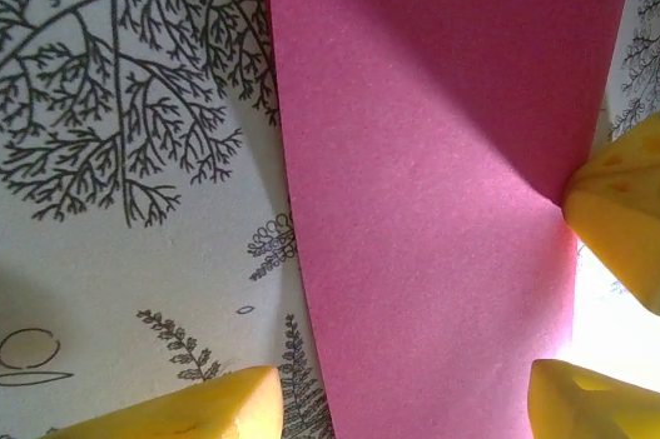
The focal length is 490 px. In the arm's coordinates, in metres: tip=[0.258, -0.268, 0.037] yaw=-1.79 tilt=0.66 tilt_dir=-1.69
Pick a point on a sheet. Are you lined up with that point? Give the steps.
Sheet: at (430, 159)
Where the gripper would land, going straight down: (342, 331)
Gap right in the picture ≈ 0.024 m
Gap up in the picture ≈ 0.036 m
Picture right, in the arm's axes = (cos(yaw), sin(yaw)) = (cos(-1.79), sin(-1.79)) = (-0.217, -0.976)
Picture up, in the arm's axes = (-sin(yaw), cos(yaw)) = (0.976, -0.217)
Move = gap right · picture right + gap up · picture up = 0.024 · (-0.217, -0.976) + 0.036 · (0.976, -0.217) = (0.030, -0.031) m
Target = tip + move = (0.258, -0.268) + (0.030, -0.031) = (0.288, -0.299) m
Distance to move = √(0.030² + (-0.031)²) = 0.043 m
Lined up (within 0.02 m)? 0.043 ≥ 0.02, so no
